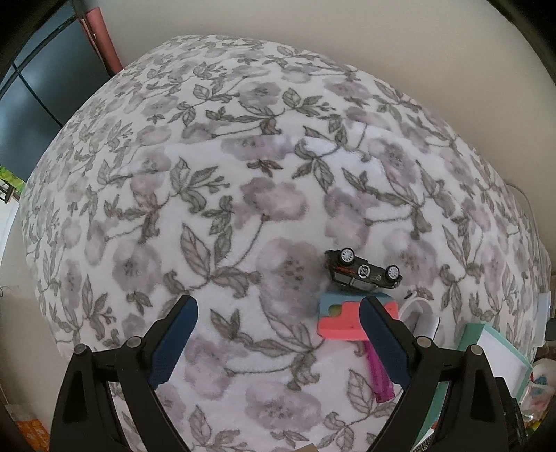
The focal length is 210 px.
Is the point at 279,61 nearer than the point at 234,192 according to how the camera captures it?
No

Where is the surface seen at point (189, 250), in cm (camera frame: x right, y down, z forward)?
(-8.5, 1.1, 19.7)

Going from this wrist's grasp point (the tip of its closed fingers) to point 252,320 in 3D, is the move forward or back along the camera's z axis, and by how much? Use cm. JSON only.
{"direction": "forward", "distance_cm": 4.9}

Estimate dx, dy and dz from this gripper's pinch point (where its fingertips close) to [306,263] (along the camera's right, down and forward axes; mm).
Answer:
(27, -13, 63)

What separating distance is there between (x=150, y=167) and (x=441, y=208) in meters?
0.366

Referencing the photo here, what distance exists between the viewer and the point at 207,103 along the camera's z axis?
25.9 cm

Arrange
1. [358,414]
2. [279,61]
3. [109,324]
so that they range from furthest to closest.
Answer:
[279,61] → [109,324] → [358,414]

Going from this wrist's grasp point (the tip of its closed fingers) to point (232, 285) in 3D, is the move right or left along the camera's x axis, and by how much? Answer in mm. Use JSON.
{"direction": "left", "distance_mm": 40}

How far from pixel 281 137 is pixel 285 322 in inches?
7.44

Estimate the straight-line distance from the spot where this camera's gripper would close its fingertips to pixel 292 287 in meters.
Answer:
0.059

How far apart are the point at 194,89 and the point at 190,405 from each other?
17.10 inches

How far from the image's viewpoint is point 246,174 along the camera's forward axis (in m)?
0.219

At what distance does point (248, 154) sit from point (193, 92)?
0.187m

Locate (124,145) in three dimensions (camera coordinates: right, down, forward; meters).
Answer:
(-0.234, -0.143, 0.243)

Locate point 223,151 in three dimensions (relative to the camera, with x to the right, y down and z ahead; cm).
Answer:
(-6.0, -9.7, 21.8)

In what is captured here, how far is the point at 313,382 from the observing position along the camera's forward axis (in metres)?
0.162

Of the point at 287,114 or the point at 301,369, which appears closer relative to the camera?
the point at 301,369

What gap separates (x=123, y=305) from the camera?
180 millimetres

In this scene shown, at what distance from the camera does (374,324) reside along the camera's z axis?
0.091m

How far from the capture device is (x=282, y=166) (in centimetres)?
22.1

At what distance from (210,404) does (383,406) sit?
17.6 cm

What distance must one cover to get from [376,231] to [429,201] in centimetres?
9.2

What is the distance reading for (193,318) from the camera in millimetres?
103

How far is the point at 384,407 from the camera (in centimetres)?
14.9

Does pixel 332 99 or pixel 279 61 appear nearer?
pixel 332 99

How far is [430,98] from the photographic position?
0.838 feet

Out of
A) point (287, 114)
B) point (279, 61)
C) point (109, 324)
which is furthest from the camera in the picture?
point (279, 61)
